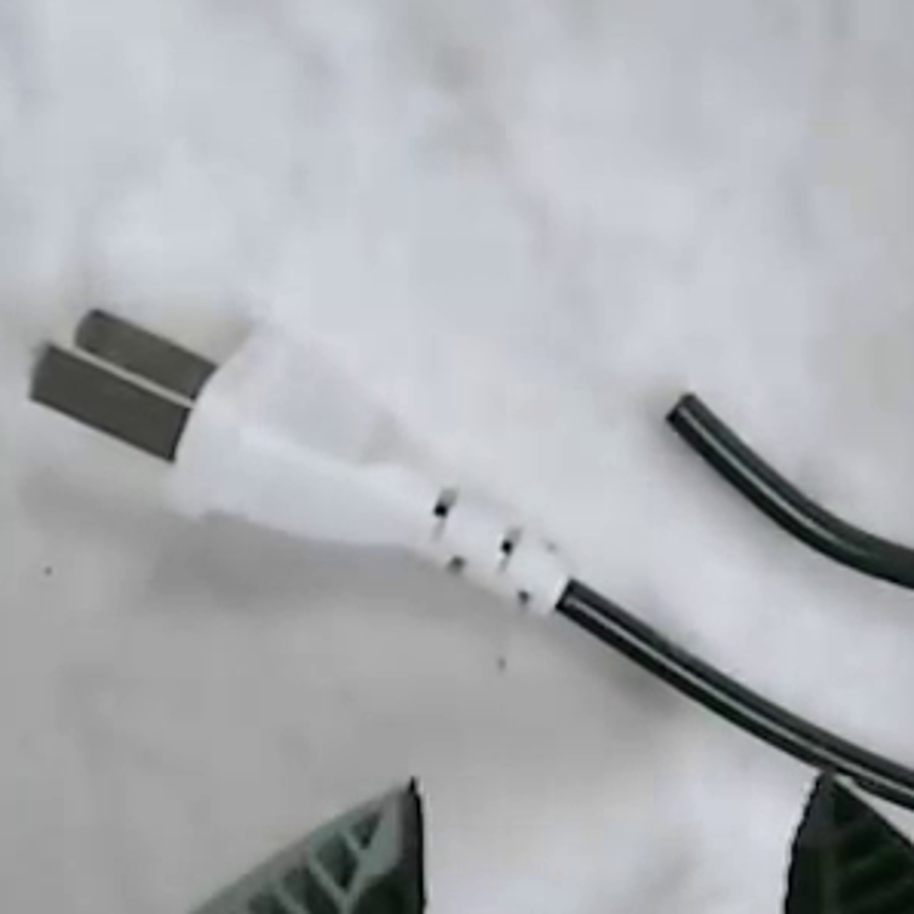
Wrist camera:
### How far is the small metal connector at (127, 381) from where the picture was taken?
12.8 centimeters.

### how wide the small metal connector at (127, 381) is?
1.5 centimeters.

